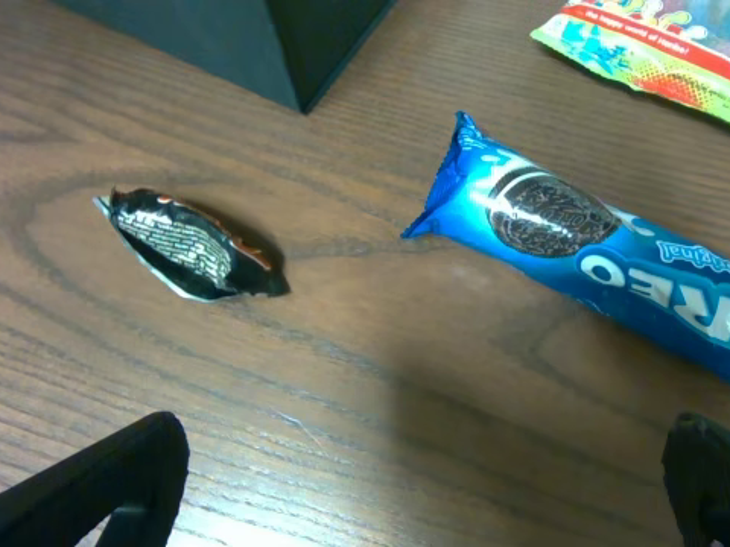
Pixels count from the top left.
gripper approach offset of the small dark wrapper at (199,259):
10.2 centimeters.
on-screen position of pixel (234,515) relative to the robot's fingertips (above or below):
Below.
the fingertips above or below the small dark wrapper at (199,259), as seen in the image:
Below.
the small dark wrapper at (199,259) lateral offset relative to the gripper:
8.7 centimeters to the left.
